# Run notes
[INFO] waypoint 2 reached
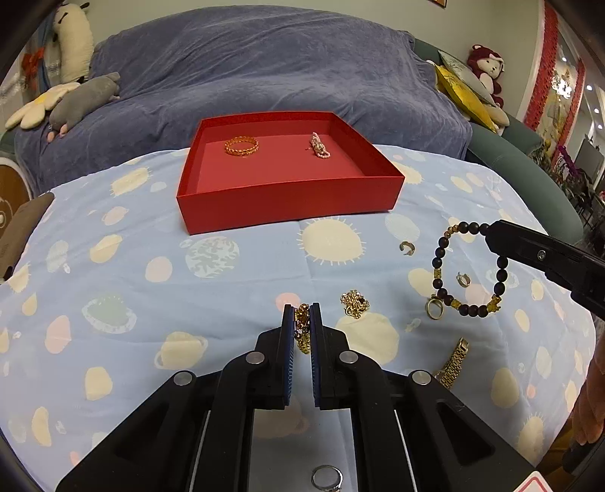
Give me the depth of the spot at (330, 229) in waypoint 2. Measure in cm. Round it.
approx. 25 cm
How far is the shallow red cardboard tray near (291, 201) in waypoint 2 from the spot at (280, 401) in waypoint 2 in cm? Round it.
approx. 19 cm
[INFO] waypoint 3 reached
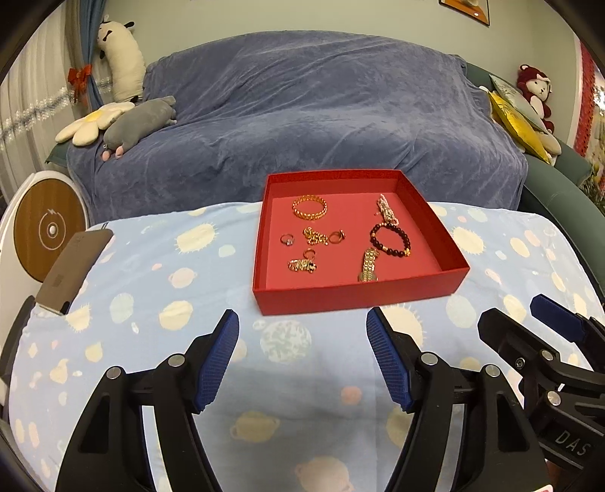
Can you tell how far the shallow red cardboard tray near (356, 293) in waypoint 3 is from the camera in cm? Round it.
approx. 23 cm
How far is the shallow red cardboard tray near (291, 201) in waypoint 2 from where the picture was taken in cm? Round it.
approx. 23 cm
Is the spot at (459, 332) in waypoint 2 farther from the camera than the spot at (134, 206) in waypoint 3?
no
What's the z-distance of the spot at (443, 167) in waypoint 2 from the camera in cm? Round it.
approx. 41 cm
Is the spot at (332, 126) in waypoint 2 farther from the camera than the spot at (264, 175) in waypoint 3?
no
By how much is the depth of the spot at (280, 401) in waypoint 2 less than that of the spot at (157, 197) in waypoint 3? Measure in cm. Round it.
72 cm
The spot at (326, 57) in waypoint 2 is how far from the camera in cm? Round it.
approx. 88 cm
